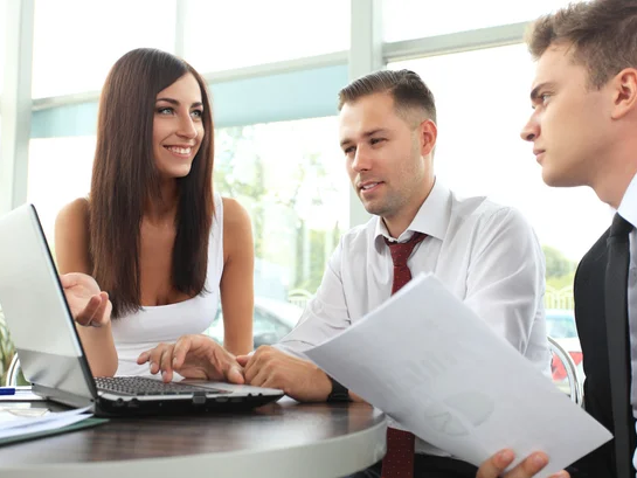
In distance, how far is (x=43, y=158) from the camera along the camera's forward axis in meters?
5.54

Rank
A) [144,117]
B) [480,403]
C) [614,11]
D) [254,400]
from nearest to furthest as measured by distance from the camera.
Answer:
[480,403], [254,400], [614,11], [144,117]

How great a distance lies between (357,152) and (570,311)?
2.25m

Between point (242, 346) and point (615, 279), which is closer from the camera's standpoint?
point (615, 279)

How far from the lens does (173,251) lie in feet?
7.85

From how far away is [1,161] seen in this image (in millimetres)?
5366

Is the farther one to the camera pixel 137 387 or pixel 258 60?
pixel 258 60

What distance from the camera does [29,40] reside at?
212 inches

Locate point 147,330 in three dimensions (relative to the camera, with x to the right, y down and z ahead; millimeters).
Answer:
(-539, 288, 2257)

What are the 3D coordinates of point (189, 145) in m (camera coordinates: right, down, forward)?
(-0.44, -0.32, 2.44)

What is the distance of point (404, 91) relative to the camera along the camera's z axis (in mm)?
2118

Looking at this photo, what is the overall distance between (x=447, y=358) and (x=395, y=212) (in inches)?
45.9

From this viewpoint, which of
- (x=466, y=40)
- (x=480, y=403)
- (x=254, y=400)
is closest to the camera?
(x=480, y=403)

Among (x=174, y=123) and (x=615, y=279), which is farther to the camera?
(x=174, y=123)

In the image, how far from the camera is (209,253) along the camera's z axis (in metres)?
2.46

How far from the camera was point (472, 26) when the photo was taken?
4.20 metres

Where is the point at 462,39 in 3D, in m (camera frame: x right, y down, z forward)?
(0.83, -1.16, 4.16)

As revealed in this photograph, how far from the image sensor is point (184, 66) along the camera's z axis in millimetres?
2472

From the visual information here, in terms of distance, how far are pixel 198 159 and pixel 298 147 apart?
2320 millimetres

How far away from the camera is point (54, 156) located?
5.53 m

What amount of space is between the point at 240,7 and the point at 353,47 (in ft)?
3.97

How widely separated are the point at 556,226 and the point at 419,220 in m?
2.23

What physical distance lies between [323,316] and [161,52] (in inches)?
45.5
